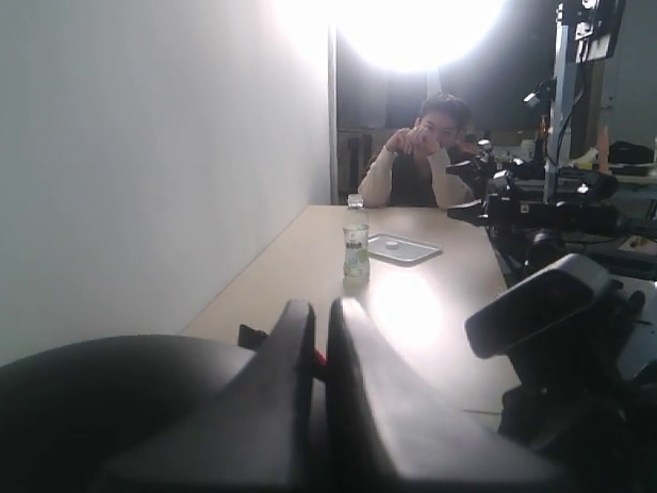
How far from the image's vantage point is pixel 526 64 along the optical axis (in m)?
3.563

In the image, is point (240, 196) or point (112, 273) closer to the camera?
point (112, 273)

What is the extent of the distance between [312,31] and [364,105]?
4.618 feet

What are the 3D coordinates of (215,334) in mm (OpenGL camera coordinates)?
(-228, -178, -1067)

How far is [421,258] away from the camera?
4.738ft

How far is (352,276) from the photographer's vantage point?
1.309m

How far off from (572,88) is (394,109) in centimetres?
214.1

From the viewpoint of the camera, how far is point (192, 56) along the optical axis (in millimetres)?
1015

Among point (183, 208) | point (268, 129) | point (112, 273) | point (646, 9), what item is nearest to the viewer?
point (112, 273)

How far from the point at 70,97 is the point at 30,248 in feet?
0.679

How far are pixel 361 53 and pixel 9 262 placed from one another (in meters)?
2.863

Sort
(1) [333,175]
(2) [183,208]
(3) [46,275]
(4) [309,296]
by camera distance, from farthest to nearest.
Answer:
(1) [333,175] > (4) [309,296] > (2) [183,208] > (3) [46,275]

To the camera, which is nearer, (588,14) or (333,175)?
(588,14)

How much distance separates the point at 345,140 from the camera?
3230 millimetres

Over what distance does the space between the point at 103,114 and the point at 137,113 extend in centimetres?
8.7

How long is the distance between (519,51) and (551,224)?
2916 millimetres

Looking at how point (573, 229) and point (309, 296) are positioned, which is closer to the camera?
point (573, 229)

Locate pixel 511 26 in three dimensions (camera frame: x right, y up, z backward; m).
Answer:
(1.219, 1.469, -3.479)

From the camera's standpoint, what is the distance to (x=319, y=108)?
2100 mm

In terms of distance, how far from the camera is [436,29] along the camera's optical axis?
10.485 ft

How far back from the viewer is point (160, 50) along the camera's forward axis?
2.943 ft

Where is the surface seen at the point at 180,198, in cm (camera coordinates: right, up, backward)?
(-28.8, 9.4, -101.8)

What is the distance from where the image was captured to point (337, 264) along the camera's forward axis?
143.0 cm
